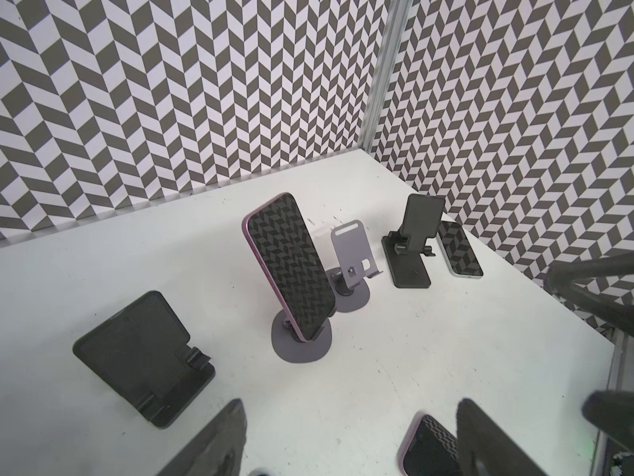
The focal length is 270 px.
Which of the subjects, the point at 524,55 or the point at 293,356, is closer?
the point at 293,356

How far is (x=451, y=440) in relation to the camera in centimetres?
29.3

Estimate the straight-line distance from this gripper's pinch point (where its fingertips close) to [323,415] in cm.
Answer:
25.3

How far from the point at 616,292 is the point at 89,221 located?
0.95 m

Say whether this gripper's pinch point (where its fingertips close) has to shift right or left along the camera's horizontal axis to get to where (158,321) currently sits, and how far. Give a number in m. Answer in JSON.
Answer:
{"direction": "left", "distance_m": 0.158}

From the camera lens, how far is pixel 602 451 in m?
0.30

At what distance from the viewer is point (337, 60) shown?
0.60 metres

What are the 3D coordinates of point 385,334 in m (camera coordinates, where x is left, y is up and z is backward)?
(-0.105, -0.136, -0.382)

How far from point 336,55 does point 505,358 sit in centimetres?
63.1

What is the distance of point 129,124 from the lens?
1.461ft

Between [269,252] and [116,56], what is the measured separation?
342mm

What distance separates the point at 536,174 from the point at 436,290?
1.031 feet

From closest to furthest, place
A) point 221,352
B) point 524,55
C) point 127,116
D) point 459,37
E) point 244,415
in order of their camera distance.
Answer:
point 244,415 → point 221,352 → point 127,116 → point 524,55 → point 459,37

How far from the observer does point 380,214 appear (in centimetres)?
57.8

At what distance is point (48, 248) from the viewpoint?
408 mm

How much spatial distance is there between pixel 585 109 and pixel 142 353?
0.71m

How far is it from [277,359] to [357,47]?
626 millimetres

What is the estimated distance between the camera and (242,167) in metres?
0.61

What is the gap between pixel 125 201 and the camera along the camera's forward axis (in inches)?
19.68

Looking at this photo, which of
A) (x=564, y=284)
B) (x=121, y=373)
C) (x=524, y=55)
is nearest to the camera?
(x=564, y=284)

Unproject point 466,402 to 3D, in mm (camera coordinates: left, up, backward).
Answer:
(-50, -51, -80)

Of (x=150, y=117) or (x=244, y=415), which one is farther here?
(x=150, y=117)

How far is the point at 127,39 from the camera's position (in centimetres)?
39.7

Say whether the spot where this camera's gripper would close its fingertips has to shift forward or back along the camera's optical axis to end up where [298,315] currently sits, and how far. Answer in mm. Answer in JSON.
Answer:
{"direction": "forward", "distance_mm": 203}

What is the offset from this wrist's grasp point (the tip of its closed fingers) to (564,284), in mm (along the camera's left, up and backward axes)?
(-154, 30, -69)

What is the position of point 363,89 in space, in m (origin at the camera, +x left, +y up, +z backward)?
(-0.127, 0.350, -0.697)

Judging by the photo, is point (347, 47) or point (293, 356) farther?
point (347, 47)
